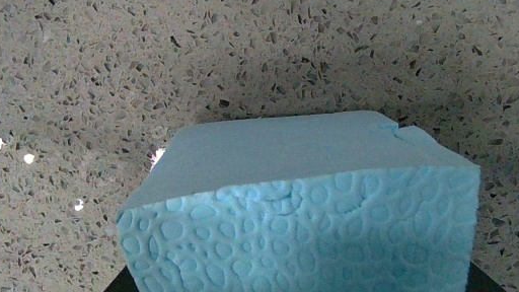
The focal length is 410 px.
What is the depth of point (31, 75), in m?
0.13
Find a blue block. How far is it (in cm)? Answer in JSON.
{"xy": [309, 234], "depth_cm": 6.4}
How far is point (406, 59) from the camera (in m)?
0.12
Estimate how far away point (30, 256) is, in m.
0.14
